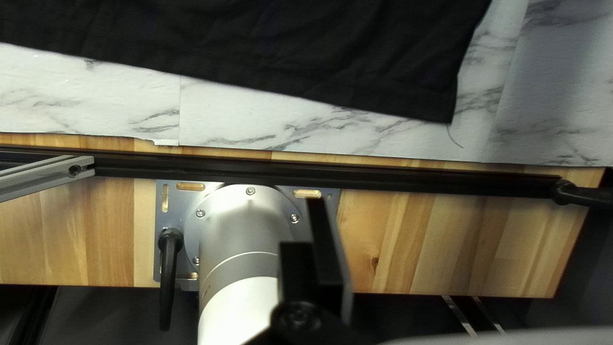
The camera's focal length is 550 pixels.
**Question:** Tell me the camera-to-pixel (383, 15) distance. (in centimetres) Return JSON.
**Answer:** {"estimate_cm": 50.0}

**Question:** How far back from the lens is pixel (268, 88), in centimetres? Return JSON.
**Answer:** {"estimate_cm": 50.8}

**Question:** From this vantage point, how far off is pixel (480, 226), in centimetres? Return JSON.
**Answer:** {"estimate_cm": 62.4}

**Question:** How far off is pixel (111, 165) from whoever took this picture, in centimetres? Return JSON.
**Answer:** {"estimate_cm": 50.4}

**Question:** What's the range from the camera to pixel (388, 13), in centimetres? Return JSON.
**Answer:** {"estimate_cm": 50.1}

